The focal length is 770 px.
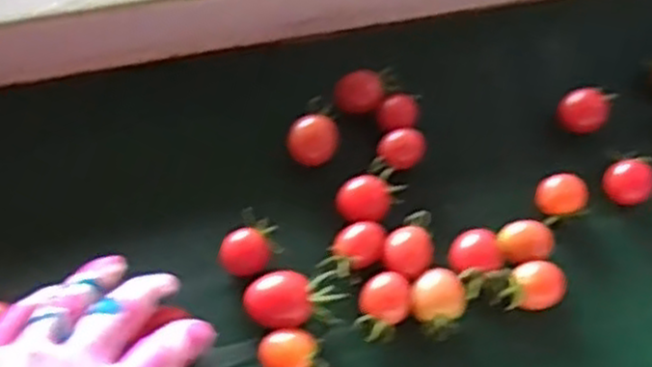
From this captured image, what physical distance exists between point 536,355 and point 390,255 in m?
0.092

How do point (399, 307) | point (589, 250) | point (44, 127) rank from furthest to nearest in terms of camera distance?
point (44, 127) > point (589, 250) > point (399, 307)

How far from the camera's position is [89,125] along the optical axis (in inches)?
25.93

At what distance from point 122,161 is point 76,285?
1.154ft

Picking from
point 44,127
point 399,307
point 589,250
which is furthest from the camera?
point 44,127

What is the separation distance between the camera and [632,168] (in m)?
0.451

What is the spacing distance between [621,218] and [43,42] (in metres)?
0.345

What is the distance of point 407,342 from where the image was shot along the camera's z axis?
399 millimetres

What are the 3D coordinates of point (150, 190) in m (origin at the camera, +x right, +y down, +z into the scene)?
(-0.164, 0.007, 0.712)

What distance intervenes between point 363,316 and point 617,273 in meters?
0.147

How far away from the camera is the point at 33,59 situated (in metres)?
0.442

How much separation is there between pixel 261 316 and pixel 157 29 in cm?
18.4

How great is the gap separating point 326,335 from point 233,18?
19.4 centimetres

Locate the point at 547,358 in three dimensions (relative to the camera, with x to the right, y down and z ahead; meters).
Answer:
(0.115, 0.091, 0.411)

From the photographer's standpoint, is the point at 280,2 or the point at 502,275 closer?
the point at 502,275

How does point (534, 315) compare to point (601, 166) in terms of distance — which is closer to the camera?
point (534, 315)

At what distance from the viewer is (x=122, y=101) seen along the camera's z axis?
2.210 ft

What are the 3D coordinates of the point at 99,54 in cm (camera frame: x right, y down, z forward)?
(-13.7, -7.8, 45.7)

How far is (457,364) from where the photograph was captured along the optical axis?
15.74 inches

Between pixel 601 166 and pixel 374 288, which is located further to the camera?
pixel 601 166

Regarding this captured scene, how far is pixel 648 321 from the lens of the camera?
42.7cm

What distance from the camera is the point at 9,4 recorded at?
1.371 ft

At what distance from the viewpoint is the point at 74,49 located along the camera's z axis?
0.448 metres
